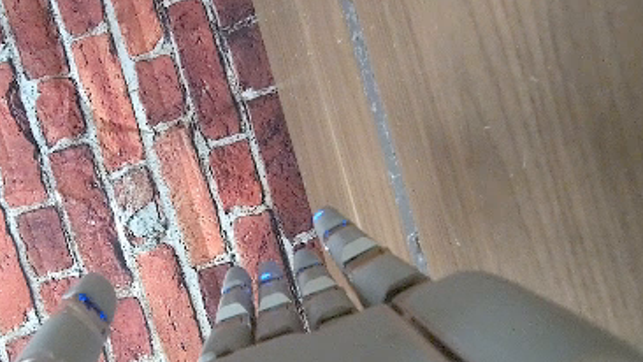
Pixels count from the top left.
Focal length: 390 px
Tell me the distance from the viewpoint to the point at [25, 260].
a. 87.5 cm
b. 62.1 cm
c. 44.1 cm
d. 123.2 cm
c. 44.1 cm
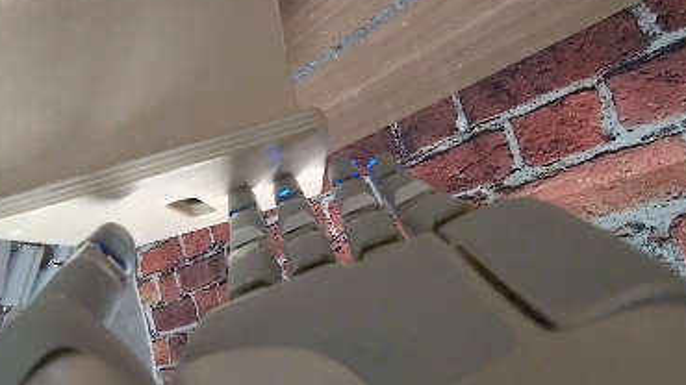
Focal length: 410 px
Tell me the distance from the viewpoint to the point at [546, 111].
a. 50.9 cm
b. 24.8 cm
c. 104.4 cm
a. 50.9 cm
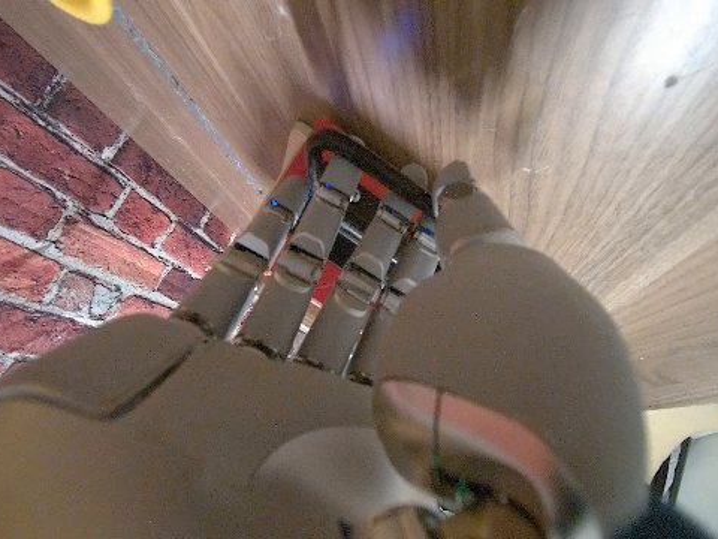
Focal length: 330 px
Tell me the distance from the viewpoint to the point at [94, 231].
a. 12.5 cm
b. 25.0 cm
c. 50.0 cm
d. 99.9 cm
c. 50.0 cm
